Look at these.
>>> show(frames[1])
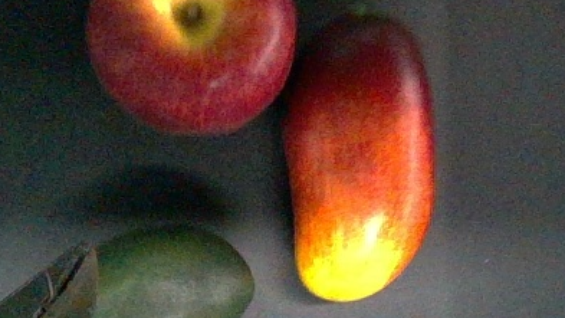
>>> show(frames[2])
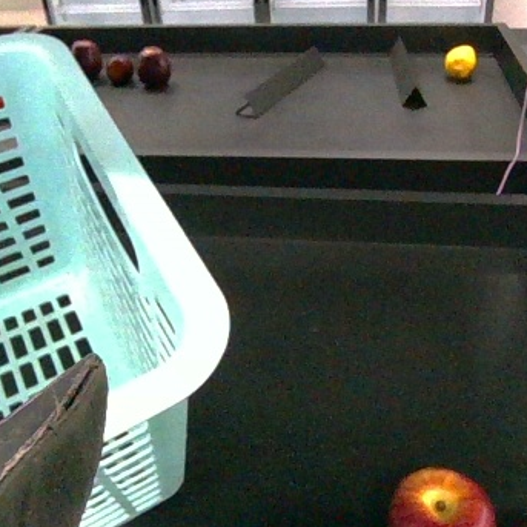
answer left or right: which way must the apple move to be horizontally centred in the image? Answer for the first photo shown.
Right.
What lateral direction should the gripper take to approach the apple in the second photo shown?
Right.
